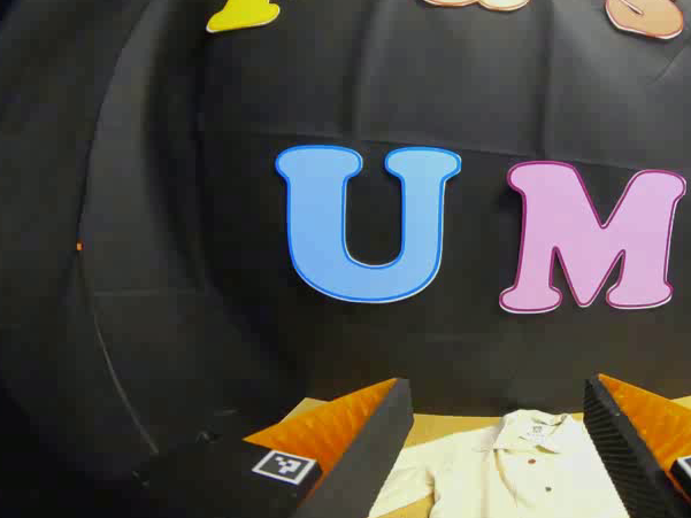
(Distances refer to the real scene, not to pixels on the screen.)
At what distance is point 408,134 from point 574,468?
0.73 m

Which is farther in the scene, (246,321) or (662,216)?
(246,321)

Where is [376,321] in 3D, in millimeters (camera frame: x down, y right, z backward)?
(135, 54, -703)

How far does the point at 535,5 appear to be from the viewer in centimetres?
47.4

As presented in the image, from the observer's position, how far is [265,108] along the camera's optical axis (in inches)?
26.23

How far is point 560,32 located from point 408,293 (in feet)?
2.08

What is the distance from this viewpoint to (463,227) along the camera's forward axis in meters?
0.61

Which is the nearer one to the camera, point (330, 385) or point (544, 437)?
point (544, 437)

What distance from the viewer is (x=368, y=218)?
644mm

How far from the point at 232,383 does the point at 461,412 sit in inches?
21.22

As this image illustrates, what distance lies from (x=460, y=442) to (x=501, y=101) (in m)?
0.73

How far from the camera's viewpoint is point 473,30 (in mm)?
523

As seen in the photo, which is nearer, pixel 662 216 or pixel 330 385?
pixel 662 216

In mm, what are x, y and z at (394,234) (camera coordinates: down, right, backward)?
(-47, 86, -632)

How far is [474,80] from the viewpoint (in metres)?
0.54

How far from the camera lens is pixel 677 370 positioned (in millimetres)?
515

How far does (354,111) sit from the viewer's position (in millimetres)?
613
